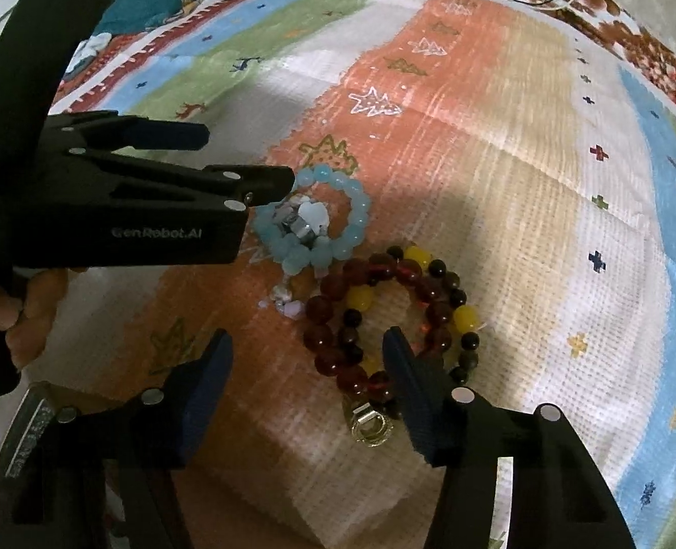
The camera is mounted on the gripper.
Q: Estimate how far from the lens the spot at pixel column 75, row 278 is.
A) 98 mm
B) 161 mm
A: B
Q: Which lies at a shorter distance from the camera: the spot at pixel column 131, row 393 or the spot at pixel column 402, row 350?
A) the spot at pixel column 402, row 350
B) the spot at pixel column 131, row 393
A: A
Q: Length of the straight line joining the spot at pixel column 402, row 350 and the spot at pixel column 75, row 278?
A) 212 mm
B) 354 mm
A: A
